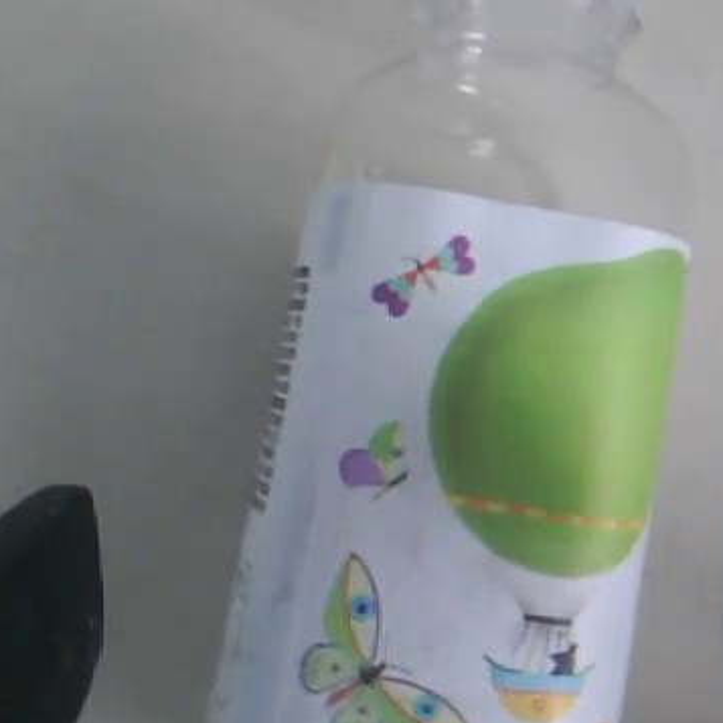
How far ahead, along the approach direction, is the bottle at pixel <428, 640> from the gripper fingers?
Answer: approximately 0.3 in
